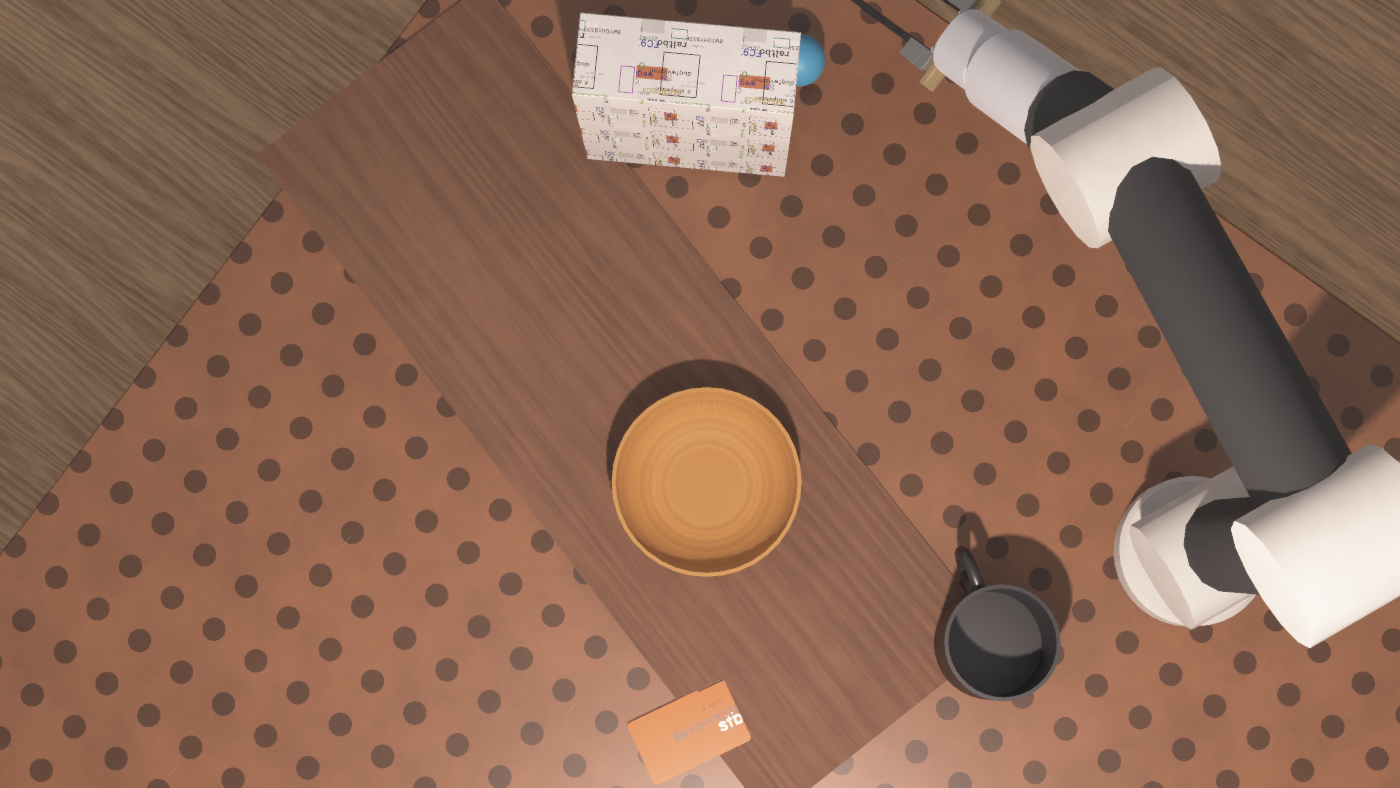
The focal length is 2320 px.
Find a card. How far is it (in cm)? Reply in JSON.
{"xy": [689, 731], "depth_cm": 185.8}
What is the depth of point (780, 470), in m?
1.864
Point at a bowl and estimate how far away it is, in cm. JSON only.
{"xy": [706, 482], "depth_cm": 187.8}
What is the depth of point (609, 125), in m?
1.785
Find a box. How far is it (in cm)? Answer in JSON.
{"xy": [685, 93], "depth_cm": 169.8}
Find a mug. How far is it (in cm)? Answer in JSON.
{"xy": [995, 638], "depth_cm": 186.2}
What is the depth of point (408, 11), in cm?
279.2
